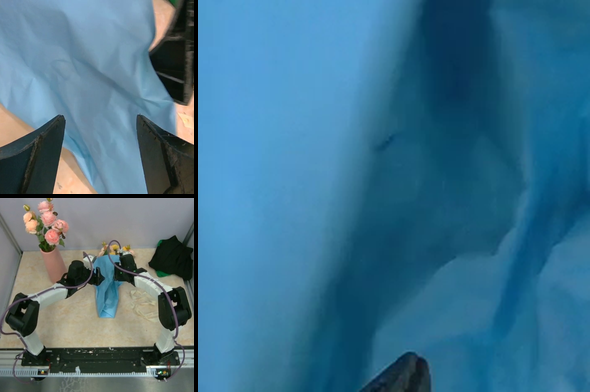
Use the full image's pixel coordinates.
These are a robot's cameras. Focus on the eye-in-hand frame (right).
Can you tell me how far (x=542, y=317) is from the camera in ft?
0.696

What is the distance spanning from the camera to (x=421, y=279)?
21.7 cm

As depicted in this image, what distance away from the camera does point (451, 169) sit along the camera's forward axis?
0.696 feet

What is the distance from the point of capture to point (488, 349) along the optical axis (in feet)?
0.729

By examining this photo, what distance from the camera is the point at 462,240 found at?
213 millimetres

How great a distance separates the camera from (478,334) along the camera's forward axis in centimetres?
22.1

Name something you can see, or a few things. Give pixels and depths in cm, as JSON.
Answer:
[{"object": "paper", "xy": [530, 109], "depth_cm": 20.0}]
